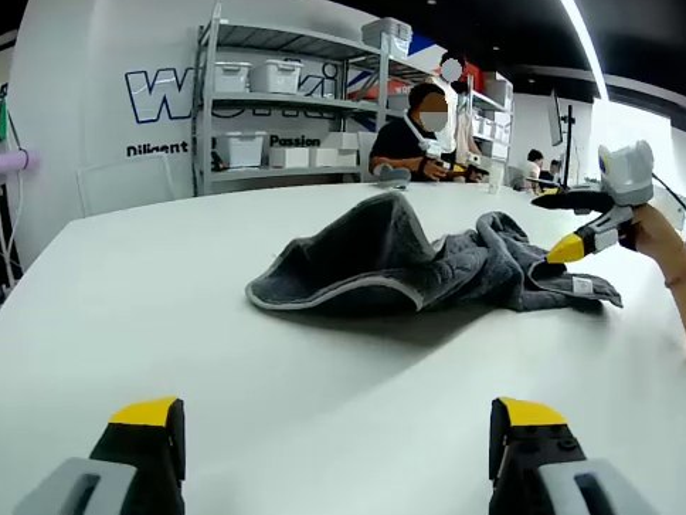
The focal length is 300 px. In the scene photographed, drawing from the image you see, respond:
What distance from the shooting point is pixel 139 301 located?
28.1cm

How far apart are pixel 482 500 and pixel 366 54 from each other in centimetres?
342.7

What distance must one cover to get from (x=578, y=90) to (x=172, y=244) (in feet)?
23.02

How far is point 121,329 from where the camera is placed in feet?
0.75

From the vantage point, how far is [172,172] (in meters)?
2.30

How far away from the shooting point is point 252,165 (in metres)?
2.31

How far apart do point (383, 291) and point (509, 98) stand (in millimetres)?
6302

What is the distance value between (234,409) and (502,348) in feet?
0.76

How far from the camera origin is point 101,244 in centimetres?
44.7

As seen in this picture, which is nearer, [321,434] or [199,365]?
[321,434]

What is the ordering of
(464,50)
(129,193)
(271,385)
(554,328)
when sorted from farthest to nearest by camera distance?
(464,50) → (129,193) → (554,328) → (271,385)

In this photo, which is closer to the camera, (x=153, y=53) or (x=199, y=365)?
(x=199, y=365)

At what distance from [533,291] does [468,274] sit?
0.556 ft

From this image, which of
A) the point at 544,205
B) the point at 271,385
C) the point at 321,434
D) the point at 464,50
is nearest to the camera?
the point at 321,434

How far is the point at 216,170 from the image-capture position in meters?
2.10

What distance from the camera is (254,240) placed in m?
0.48

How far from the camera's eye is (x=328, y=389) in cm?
19.6

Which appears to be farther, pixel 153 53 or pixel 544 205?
pixel 153 53

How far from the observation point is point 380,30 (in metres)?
2.67

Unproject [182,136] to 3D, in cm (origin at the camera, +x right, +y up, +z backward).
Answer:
(-144.9, 109.0, -226.4)

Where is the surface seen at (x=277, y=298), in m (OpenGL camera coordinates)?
(-0.067, -0.041, -0.296)

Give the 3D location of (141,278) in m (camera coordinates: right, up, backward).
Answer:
(-0.269, -0.026, -0.333)

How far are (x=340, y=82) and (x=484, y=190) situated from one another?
2.65 meters
